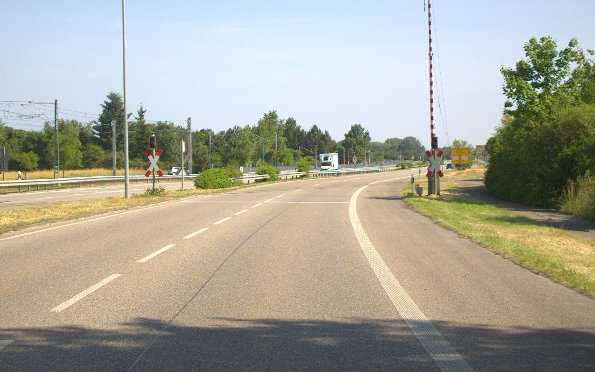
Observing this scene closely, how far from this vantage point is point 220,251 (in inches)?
781

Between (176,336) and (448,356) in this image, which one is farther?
(176,336)

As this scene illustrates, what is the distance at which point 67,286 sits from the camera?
1398cm

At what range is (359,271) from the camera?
1634 cm

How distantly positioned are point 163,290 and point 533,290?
4.52m

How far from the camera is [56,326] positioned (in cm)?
1047

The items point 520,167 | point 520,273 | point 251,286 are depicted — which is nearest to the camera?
point 251,286

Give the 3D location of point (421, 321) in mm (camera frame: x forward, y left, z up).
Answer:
(11165, -1213, -1311)

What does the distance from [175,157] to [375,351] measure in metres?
42.2

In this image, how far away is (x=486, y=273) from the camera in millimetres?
16253

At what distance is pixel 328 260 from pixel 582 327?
7460 millimetres

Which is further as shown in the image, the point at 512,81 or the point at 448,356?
the point at 512,81

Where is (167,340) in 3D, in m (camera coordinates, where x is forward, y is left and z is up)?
(9.77, 1.11, -1.32)

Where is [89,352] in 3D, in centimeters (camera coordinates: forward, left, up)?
(908, 166, -131)

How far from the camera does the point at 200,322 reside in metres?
10.9

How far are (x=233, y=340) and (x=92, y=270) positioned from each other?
264 inches

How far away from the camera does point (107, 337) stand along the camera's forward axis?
992 centimetres

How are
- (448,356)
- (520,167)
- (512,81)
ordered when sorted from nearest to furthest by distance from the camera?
1. (448,356)
2. (512,81)
3. (520,167)

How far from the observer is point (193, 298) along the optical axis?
12993 mm

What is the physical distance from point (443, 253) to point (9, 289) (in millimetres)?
8591

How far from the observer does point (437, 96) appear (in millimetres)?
53334

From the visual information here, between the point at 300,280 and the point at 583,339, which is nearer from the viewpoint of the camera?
the point at 583,339

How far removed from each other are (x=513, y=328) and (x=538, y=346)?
1.02 metres
